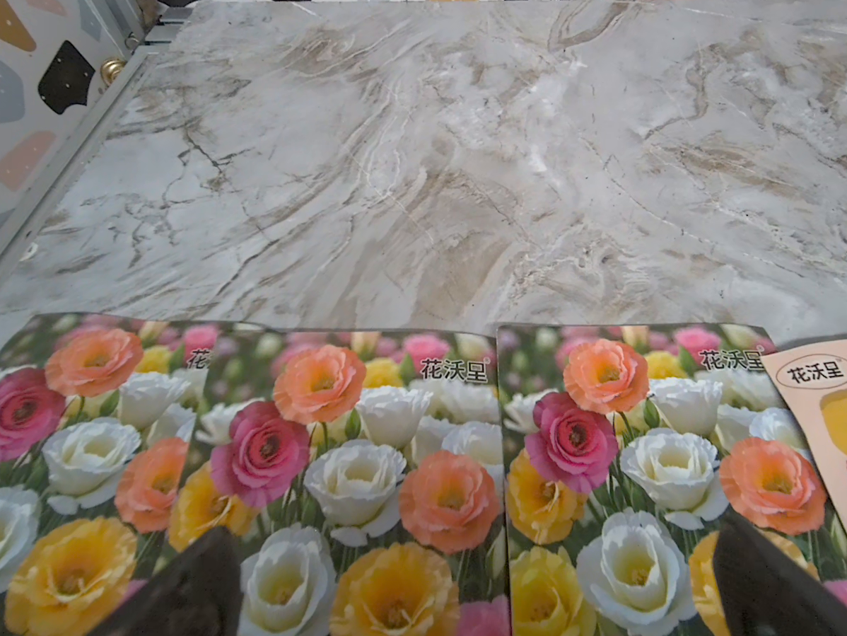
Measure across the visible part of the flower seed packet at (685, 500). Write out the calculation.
Physical size: about 11.0 cm
Edges: (506, 509), (825, 493)
Size in pixels = sqrt((825 - 506)^2 + (509 - 493)^2) = 319 px
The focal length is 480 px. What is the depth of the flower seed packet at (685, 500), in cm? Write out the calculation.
Depth = focal length * physical size / size in pixels = 480 * 11.0 / 319 = 16.6 cm
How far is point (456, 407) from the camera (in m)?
0.18
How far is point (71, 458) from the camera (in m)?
0.17
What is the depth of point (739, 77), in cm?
31.9
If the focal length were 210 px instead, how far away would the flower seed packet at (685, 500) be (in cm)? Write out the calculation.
Depth = focal length * physical size / size in pixels = 210 * 11.0 / 319 = 7.2 cm
